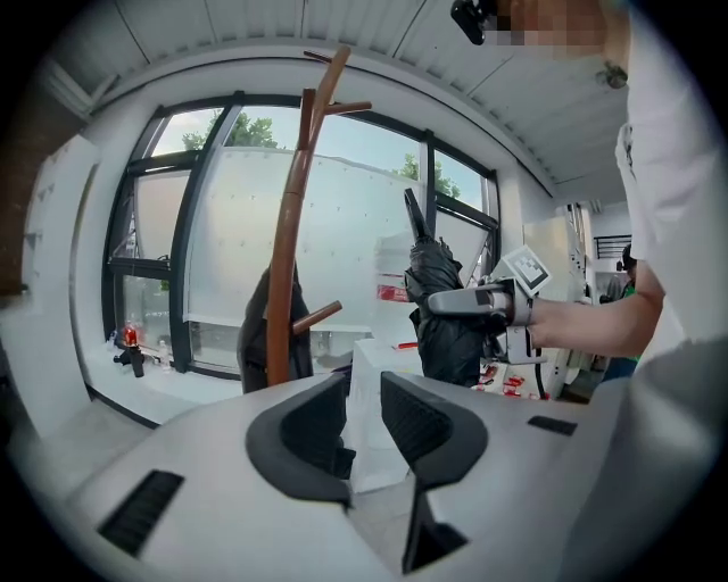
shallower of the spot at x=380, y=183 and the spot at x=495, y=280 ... The spot at x=495, y=280.
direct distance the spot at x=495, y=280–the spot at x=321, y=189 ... 120.3 centimeters.
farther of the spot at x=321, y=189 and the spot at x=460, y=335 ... The spot at x=321, y=189.
